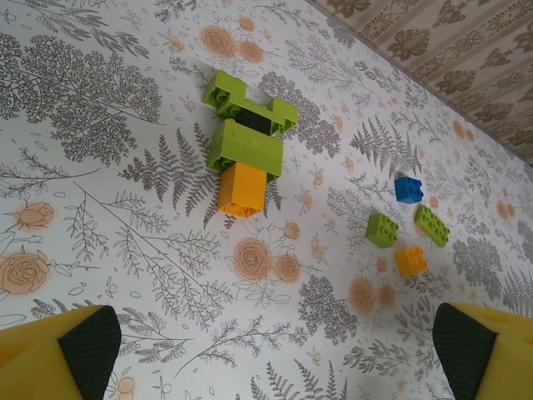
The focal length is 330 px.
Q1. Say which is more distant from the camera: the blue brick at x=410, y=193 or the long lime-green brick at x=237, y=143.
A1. It would be the blue brick.

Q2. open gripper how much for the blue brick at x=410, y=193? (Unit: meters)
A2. Looks like 0.034 meters.

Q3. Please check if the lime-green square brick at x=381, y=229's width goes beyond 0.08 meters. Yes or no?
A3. no

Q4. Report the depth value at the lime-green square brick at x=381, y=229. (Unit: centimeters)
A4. Roughly 38.7 centimeters.

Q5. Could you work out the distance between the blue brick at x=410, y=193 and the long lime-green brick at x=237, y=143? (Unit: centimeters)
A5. It's about 27.0 centimeters.

